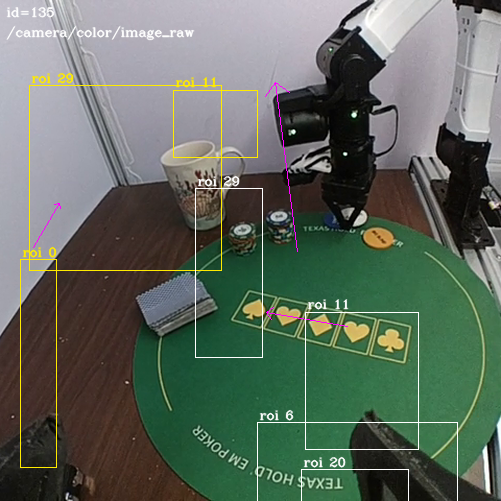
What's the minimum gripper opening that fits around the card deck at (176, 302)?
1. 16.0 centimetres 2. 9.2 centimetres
2. 9.2 centimetres
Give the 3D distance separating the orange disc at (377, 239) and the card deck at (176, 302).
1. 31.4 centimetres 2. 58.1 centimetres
1. 31.4 centimetres
